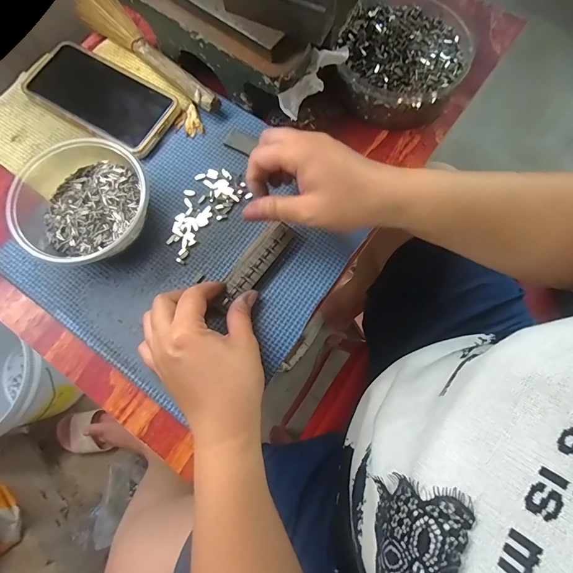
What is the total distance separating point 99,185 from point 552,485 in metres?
0.381

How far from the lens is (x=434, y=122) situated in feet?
1.208

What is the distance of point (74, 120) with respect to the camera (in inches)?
13.98

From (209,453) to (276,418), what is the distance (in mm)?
812

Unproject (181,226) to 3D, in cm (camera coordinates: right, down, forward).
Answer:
(-10.0, -5.7, 32.9)

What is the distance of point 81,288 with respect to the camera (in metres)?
0.320

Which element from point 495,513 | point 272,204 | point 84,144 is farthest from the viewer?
point 84,144

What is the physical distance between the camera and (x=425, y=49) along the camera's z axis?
0.338m

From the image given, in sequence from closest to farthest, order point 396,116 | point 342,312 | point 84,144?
point 84,144
point 396,116
point 342,312

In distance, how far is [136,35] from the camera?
379 millimetres

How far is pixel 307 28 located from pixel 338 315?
671 mm

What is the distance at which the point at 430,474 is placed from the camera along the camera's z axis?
19.5 centimetres

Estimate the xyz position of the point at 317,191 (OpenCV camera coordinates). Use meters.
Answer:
(0.022, -0.069, 0.252)

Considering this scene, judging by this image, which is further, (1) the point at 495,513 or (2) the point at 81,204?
(2) the point at 81,204

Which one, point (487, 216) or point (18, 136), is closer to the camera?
point (487, 216)

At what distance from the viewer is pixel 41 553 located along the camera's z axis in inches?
27.85

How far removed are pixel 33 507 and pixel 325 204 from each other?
96.4 centimetres

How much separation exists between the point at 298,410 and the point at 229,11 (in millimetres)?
899

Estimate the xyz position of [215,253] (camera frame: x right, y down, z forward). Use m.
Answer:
(-0.067, -0.031, 0.326)

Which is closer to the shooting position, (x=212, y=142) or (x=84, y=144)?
(x=84, y=144)

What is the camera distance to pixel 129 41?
0.380 metres

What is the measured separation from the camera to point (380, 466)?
0.841ft

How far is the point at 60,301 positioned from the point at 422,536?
32.8 centimetres
